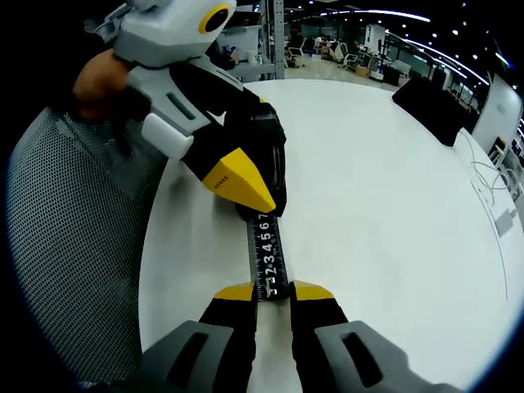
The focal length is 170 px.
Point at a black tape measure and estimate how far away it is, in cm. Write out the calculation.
Location: (266, 255)
Edges: (250, 259), (283, 254)
Apparent span = √((283 - 250)² + (259 - 254)²) = 33 px
Physical span ≈ 2.5 cm
Depth = focal length × physical span / apparent span = 170 × 2.5 / 33 = 12.9 cm
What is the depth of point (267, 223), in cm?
13.9
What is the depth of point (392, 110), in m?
0.312
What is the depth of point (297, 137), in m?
0.231
